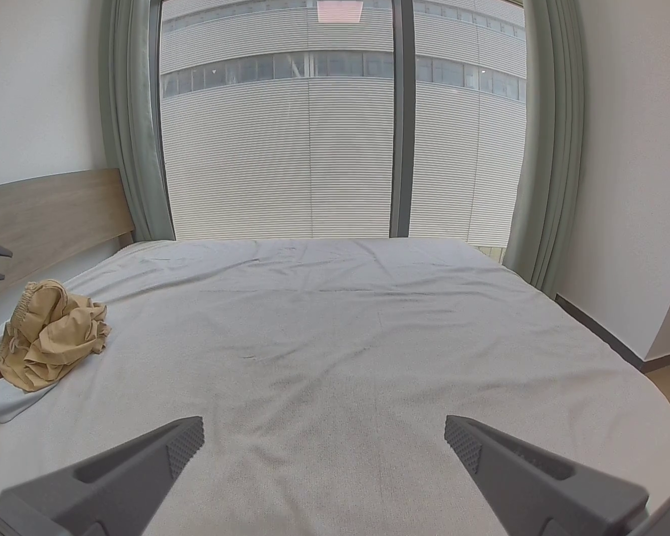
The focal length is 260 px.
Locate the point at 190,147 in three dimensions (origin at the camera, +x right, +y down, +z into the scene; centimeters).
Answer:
(-84.9, -73.2, 135.6)

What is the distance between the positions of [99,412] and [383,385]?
20.15 inches

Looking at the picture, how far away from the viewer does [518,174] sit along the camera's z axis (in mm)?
1317

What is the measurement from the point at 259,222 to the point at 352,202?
563 millimetres

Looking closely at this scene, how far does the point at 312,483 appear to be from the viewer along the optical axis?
255 mm

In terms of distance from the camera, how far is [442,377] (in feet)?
1.390

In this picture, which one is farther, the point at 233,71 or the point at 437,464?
the point at 233,71

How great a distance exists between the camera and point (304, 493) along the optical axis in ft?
0.796

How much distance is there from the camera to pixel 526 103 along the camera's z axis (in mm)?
1131

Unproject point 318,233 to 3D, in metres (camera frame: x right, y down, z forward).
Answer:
(-0.099, -0.205, 1.555)

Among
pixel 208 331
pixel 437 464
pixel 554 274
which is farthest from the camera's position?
pixel 554 274

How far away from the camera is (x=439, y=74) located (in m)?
1.179

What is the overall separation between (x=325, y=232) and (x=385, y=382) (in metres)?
1.215

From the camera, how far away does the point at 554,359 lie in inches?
17.60

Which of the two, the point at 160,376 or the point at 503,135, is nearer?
the point at 160,376

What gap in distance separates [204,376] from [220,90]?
1.536 m

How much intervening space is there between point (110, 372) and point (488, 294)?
1027 mm

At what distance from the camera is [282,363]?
47.1 centimetres

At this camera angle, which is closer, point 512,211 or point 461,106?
point 461,106

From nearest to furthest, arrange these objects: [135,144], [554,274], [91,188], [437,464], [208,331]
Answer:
[437,464] → [208,331] → [91,188] → [135,144] → [554,274]

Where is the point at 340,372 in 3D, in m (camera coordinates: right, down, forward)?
(0.011, 0.187, 0.446)

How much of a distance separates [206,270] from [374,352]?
2.386 ft

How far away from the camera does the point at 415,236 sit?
1.468 m
